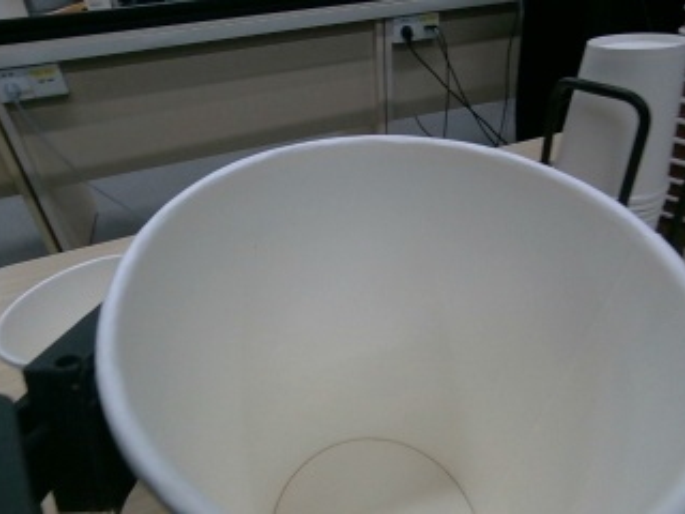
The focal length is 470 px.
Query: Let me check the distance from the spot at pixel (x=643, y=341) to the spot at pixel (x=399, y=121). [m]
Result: Roughly 1.754 meters
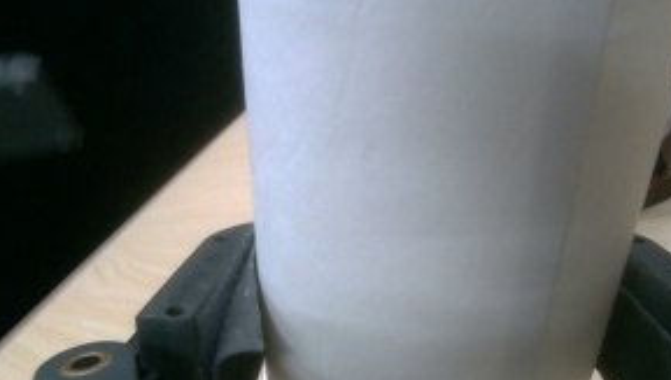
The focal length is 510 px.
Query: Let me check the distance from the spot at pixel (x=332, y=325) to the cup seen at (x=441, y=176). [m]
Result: Roughly 0.026 meters
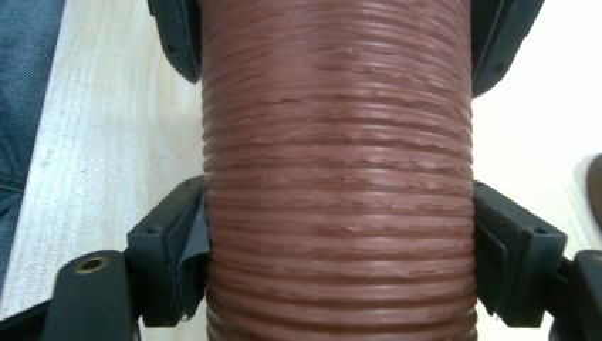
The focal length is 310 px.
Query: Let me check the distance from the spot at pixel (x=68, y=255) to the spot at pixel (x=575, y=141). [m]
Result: Roughly 0.328 meters
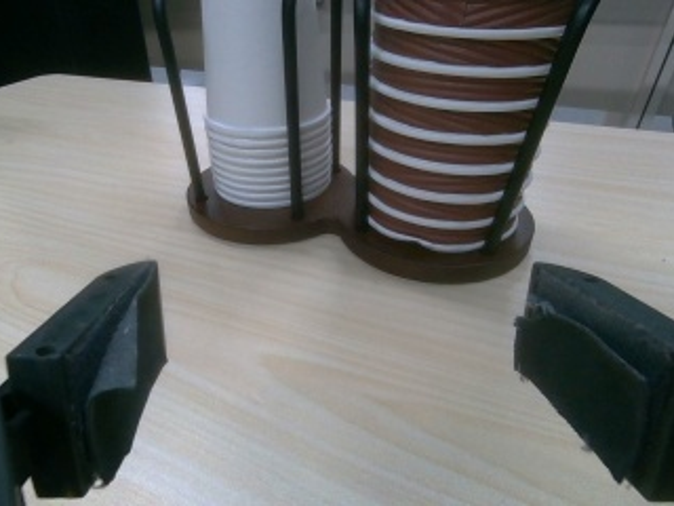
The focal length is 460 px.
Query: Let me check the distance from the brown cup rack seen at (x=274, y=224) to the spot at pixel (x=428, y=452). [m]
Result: Roughly 0.145 meters
